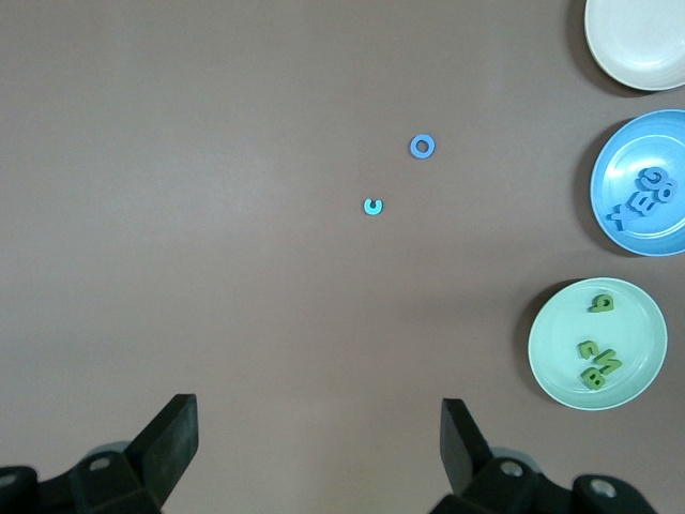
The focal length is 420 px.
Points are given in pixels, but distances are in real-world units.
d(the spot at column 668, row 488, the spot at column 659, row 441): 7.9 centimetres
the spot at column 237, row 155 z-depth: 59.4 centimetres
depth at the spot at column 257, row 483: 65.9 centimetres
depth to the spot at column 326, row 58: 57.4 centimetres
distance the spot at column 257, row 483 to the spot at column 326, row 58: 65.3 centimetres
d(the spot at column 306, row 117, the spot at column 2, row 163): 45.1 centimetres
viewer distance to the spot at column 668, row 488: 64.3 centimetres
